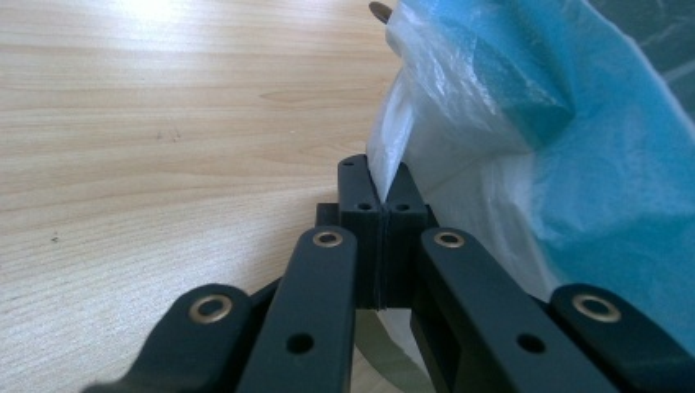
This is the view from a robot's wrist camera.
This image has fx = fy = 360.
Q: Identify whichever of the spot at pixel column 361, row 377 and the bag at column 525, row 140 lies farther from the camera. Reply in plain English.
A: The spot at pixel column 361, row 377, by depth.
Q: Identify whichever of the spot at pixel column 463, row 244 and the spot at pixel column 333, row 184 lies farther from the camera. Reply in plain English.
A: The spot at pixel column 333, row 184, by depth.
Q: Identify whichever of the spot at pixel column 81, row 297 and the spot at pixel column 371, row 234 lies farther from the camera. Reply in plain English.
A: The spot at pixel column 81, row 297, by depth.
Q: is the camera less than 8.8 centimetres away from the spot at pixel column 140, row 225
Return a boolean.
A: false
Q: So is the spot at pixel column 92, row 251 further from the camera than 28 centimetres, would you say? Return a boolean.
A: false
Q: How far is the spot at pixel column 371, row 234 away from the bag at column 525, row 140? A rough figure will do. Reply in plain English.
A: I get 6 centimetres.
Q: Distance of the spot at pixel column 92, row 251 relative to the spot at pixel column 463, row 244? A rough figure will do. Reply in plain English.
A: It comes to 17 centimetres.
